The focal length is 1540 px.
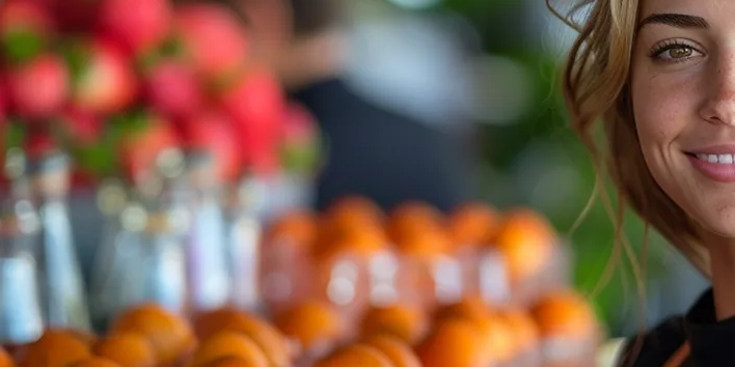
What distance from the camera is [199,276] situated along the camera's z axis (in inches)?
87.0

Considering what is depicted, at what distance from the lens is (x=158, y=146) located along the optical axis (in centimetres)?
248

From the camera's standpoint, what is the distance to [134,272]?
2140mm

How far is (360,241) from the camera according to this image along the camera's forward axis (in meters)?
2.35

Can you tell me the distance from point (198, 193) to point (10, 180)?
1.18 feet

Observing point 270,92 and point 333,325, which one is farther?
point 270,92

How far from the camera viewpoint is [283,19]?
3.93 metres

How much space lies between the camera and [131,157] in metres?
2.45

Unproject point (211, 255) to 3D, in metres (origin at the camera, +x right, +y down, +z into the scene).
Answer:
(-0.23, 0.10, 2.24)

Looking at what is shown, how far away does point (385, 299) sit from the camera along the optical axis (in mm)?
2293

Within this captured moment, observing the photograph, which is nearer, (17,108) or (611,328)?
(17,108)

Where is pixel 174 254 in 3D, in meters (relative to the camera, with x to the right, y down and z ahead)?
(-0.27, 0.10, 2.14)

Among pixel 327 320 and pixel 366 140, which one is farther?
pixel 366 140

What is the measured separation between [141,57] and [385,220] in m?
0.61

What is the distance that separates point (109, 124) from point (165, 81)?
0.12 m

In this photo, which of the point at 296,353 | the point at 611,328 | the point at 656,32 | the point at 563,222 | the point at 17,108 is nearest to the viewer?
the point at 656,32

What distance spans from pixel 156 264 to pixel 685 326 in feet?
2.77

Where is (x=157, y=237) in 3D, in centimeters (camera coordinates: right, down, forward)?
(-29, 8, 214)

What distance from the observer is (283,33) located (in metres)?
3.93

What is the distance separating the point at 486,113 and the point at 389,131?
133 inches

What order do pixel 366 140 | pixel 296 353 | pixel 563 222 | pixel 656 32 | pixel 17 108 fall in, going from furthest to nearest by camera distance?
1. pixel 563 222
2. pixel 366 140
3. pixel 17 108
4. pixel 296 353
5. pixel 656 32

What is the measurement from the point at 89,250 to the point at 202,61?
14.9 inches

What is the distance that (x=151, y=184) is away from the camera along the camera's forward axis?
2210 mm
